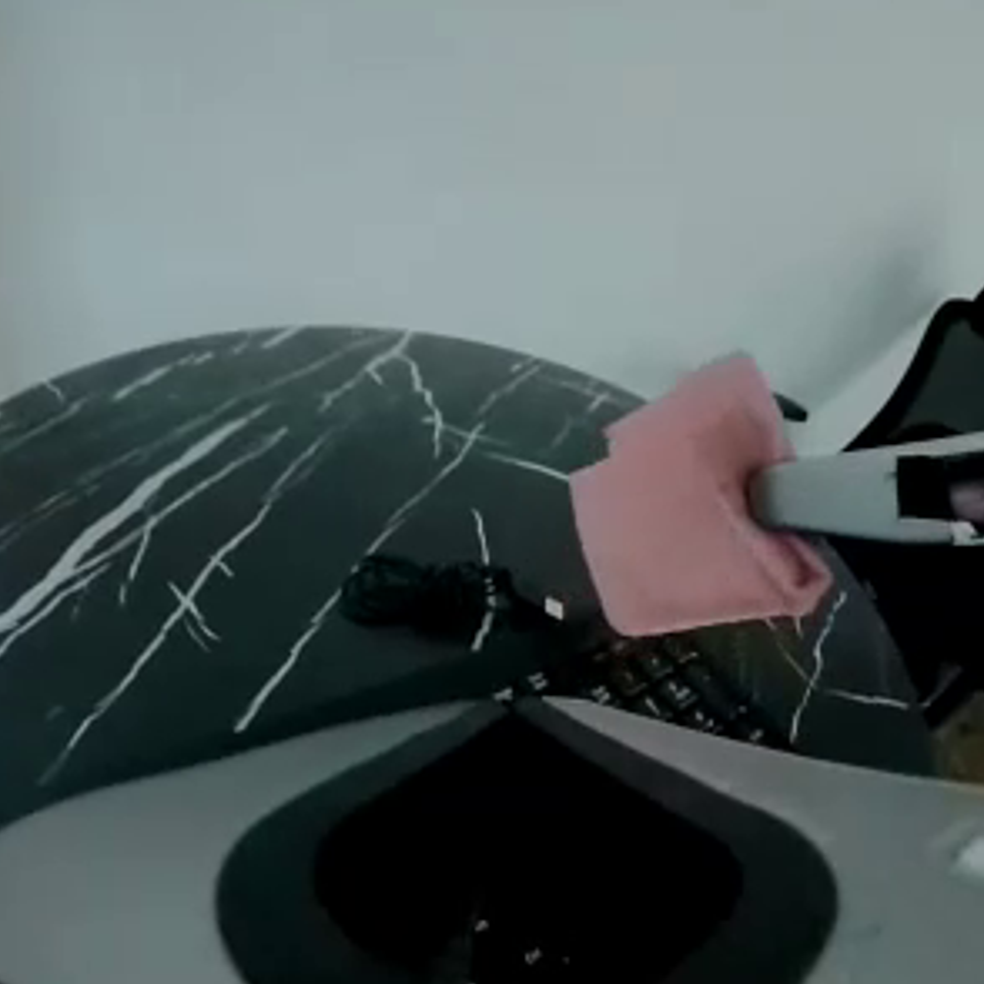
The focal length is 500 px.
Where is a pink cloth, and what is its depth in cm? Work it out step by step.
Pixel: (674, 547)
Edge pixels: (657, 400), (725, 620)
Span in pixels = sqrt((725 - 657)^2 + (620 - 400)^2) = 230 px
Actual span: about 9.8 cm
Depth = focal length * actual span / span in pixels = 500 * 9.8 / 230 = 21.3 cm
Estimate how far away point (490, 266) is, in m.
0.844
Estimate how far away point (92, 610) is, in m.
0.233
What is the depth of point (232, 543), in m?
0.300
